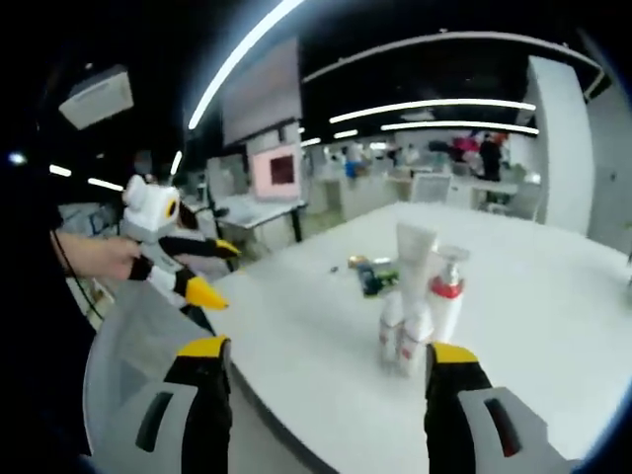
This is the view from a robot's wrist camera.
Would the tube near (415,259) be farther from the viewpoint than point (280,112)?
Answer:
No.
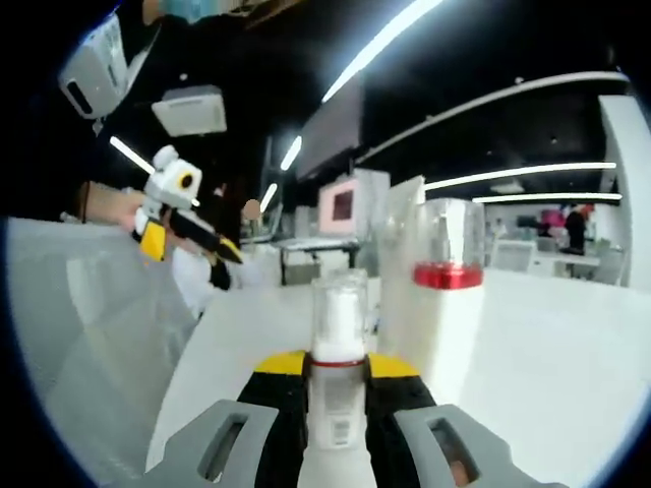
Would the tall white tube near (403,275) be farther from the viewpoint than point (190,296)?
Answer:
No.
